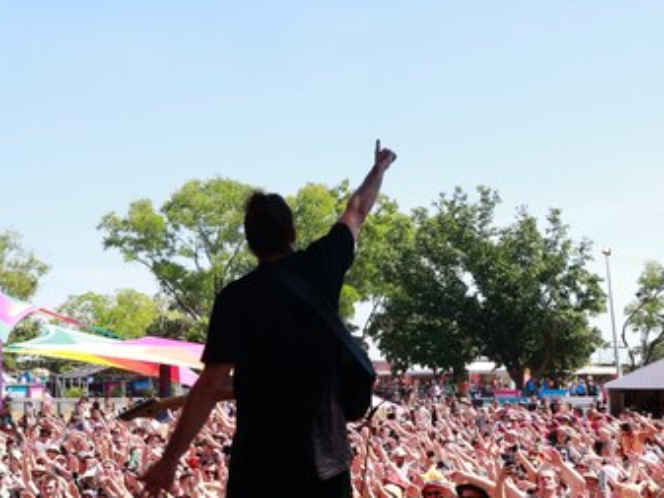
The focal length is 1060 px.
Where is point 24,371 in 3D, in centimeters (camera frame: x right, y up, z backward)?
(-1965, -783, -6573)

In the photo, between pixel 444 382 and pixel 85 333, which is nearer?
pixel 85 333

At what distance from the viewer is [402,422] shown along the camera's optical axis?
17363mm

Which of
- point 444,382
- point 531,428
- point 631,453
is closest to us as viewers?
point 631,453

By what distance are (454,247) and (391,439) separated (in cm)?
3003

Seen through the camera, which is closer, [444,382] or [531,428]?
[531,428]

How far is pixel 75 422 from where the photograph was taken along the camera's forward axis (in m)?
18.8

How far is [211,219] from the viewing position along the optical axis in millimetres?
51918

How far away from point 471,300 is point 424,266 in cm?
227

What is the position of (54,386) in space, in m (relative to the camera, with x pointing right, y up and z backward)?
(-17.66, -8.79, -65.53)

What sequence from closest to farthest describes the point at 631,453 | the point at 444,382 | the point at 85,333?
the point at 631,453, the point at 85,333, the point at 444,382

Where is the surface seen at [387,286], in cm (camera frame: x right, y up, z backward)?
(224, -163, -4578)

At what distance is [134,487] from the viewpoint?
9.70 m

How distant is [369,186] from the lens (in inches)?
157

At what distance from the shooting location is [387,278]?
149ft

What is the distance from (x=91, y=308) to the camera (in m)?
66.1

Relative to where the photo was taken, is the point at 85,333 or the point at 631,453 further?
the point at 85,333

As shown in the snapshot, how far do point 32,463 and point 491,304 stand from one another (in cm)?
3285

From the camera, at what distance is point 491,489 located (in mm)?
6283

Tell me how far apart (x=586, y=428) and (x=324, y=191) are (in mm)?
35445

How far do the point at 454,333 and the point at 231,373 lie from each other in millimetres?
39740

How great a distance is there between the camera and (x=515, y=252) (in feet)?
139

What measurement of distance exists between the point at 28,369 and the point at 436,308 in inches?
1390
